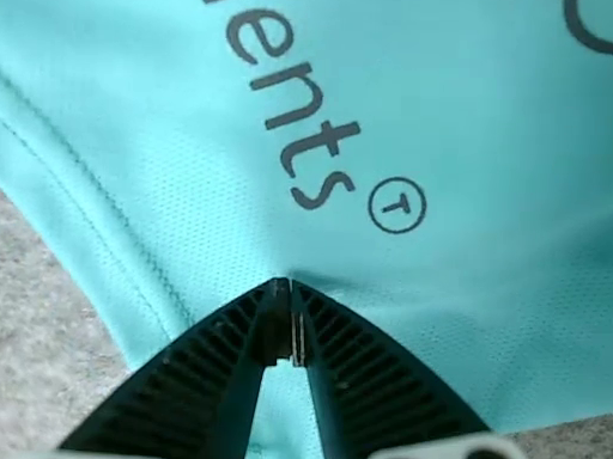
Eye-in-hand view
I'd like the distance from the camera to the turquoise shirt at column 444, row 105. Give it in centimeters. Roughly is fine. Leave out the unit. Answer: 11
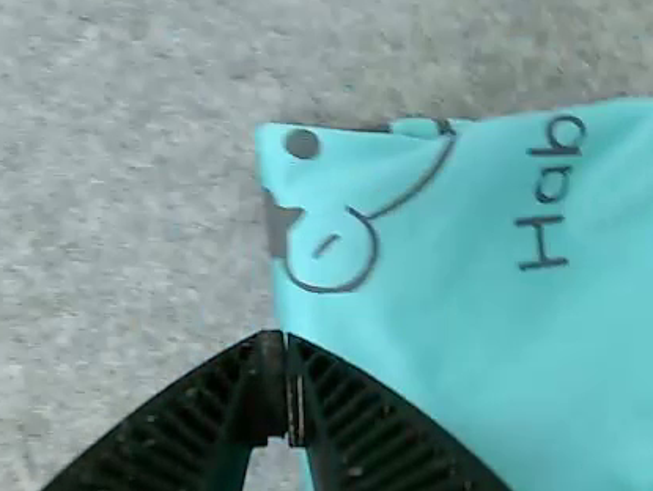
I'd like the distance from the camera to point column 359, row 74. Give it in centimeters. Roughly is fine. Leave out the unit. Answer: 23
